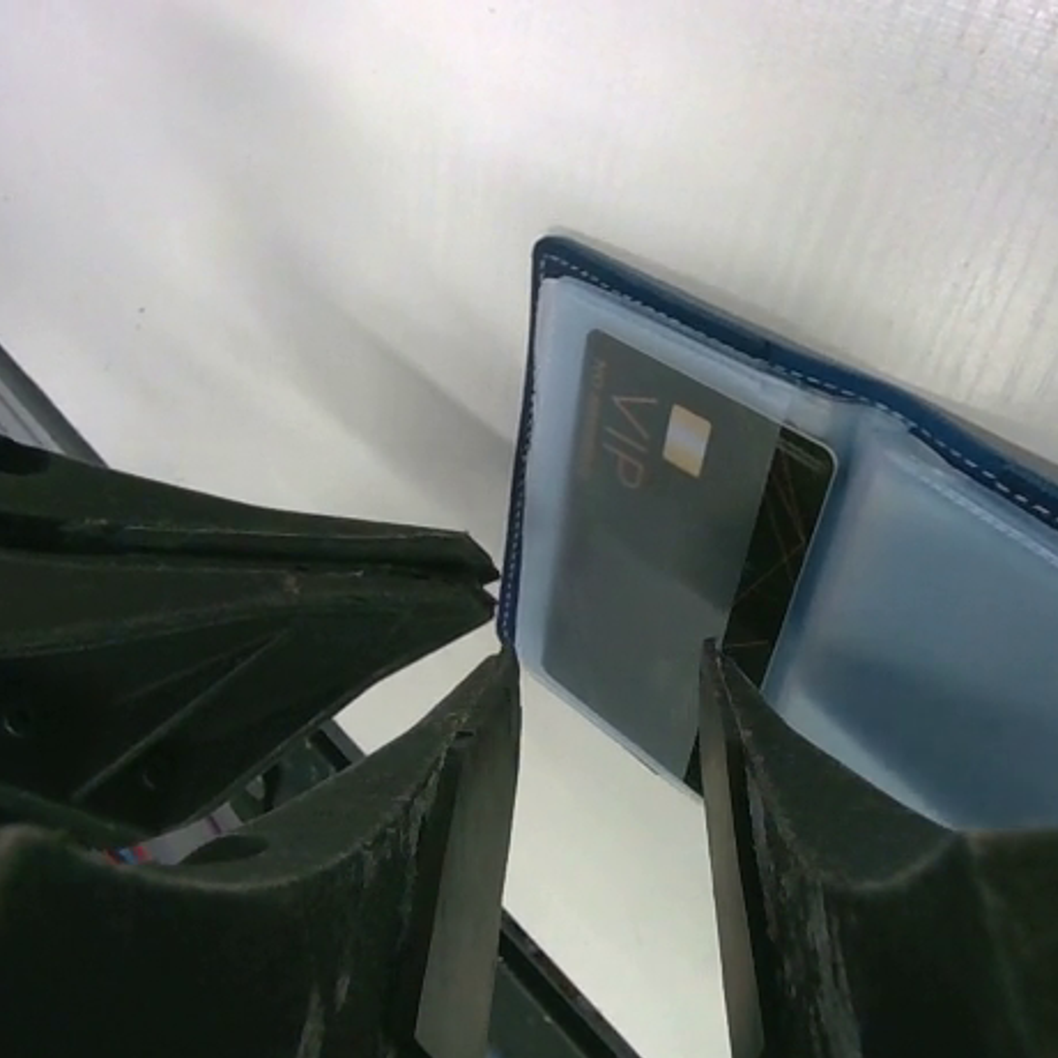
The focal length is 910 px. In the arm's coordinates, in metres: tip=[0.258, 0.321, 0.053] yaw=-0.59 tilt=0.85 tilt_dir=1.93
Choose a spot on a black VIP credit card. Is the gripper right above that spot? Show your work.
Black VIP credit card: pixel (693, 493)
Going straight down, the gripper lands at: (713, 618)
Error right in the image ≈ -0.005 m
Error up in the image ≈ 0.023 m
Image right, in the arm's axes = (cos(yaw), sin(yaw)) = (cos(-0.59), sin(-0.59)) = (0.831, -0.556)
Image up, in the arm's axes = (-sin(yaw), cos(yaw)) = (0.556, 0.831)
Move = error right × image right + error up × image up = -0.005 × (0.831, -0.556) + 0.023 × (0.556, 0.831) = (0.009, 0.022) m
Goal = tip + move = (0.258, 0.321) + (0.009, 0.022) = (0.267, 0.343) m
Length of the move = √(0.009² + 0.022²) = 0.024 m
Lined up (within 0.02 m)? 0.024 ≥ 0.02, so no
